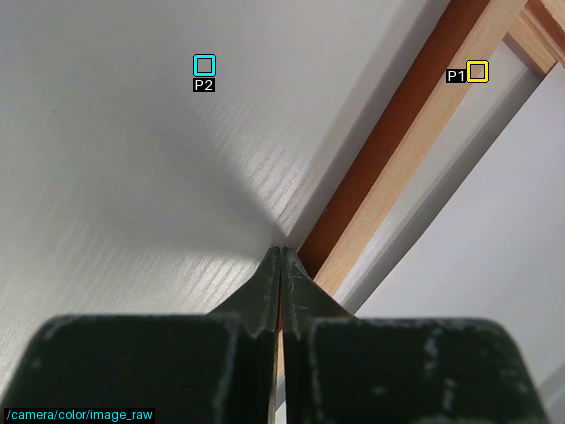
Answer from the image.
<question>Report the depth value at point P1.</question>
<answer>12.3 cm.</answer>
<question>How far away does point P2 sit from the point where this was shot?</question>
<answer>10.7 cm.</answer>
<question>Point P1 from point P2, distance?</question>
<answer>9.6 cm.</answer>
